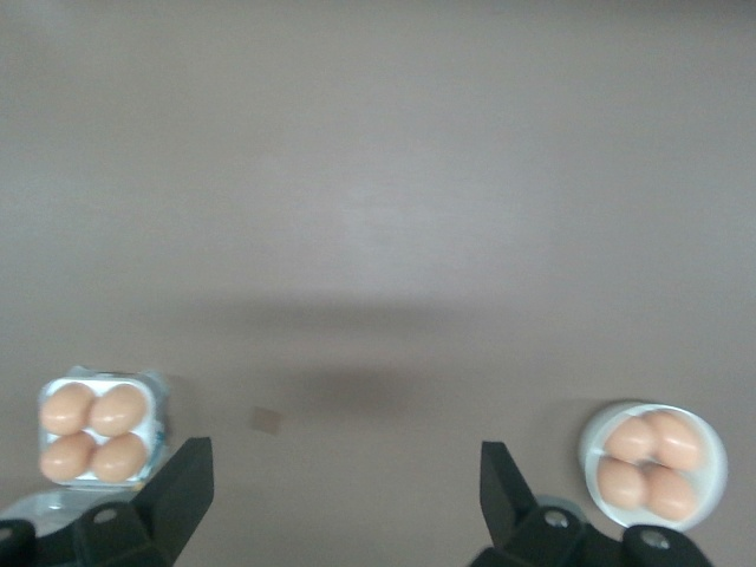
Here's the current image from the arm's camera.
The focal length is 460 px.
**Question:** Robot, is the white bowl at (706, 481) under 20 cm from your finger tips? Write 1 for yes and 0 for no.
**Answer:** 0

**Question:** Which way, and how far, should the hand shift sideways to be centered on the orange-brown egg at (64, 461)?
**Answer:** 26.5 cm left.

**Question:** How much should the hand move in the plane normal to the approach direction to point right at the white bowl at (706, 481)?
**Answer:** 31.4 cm right, 15.0 cm down.

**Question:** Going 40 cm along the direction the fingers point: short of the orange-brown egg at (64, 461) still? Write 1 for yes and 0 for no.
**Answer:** 0

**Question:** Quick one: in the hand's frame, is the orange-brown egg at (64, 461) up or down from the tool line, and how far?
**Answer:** 12.1 cm down.

